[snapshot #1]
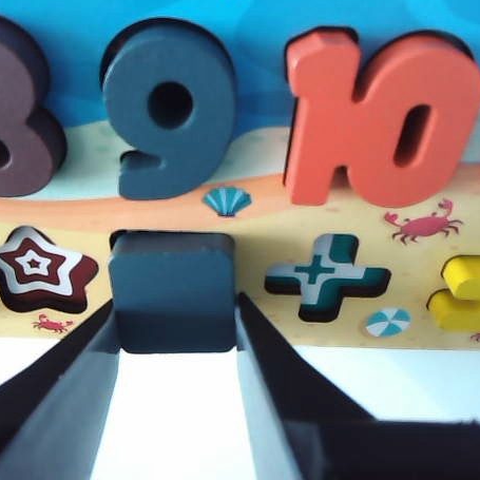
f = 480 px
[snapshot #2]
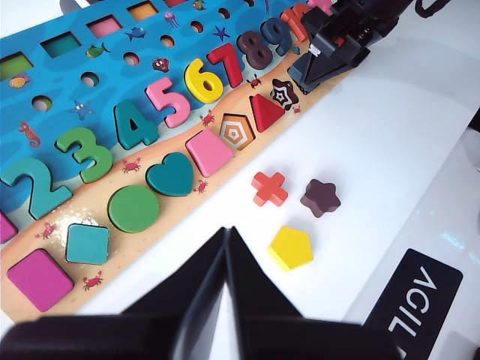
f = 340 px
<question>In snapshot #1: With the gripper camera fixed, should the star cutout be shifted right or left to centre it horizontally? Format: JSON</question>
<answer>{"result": "right"}</answer>
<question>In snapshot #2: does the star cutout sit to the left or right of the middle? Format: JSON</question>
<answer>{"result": "right"}</answer>
